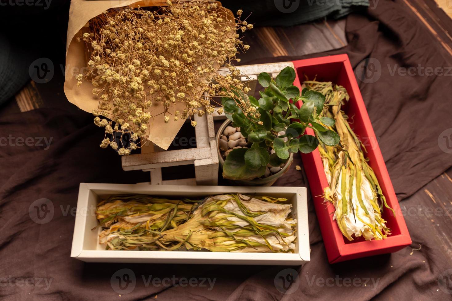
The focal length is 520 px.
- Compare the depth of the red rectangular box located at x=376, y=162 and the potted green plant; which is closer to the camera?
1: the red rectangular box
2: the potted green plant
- 2
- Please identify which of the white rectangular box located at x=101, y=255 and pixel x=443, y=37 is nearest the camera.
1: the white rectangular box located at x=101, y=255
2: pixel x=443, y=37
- 1
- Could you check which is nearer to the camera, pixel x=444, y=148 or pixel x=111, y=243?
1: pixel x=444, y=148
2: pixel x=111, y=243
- 2
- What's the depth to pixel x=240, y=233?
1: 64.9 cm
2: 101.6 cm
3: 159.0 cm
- 1
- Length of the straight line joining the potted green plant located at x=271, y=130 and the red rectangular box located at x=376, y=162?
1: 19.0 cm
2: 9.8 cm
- 1
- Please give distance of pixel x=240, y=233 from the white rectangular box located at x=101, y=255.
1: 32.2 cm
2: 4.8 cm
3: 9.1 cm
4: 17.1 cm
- 4
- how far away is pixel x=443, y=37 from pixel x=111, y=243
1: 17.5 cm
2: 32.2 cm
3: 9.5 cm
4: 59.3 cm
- 4
